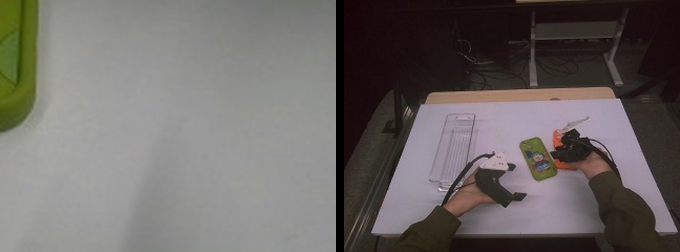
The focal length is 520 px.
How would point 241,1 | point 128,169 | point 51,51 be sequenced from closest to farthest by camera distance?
point 128,169
point 51,51
point 241,1

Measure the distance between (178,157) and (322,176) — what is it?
51 mm

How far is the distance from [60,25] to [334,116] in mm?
111

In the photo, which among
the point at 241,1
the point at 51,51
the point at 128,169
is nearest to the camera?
the point at 128,169

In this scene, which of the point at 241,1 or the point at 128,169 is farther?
the point at 241,1

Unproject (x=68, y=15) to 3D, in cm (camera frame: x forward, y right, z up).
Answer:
(20.8, -4.1, 4.5)

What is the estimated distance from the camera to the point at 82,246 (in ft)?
0.506

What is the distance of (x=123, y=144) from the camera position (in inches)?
7.05

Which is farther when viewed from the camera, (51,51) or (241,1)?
(241,1)

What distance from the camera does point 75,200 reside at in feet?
0.532

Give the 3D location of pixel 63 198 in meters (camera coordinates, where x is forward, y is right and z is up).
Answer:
(0.161, -0.033, -0.023)

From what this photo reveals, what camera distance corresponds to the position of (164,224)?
16.6 cm

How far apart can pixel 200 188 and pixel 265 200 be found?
2.2 centimetres

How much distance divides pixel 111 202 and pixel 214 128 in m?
0.051

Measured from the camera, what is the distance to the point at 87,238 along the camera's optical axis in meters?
0.156

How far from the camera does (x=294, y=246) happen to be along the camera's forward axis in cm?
17.5

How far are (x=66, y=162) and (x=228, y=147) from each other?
5.9cm

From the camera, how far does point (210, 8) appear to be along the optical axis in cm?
23.2

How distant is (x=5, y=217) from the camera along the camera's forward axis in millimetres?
152

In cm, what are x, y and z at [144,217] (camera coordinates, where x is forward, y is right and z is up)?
(16.6, -0.8, -2.9)

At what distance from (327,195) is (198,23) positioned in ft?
0.282

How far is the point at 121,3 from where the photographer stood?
220mm
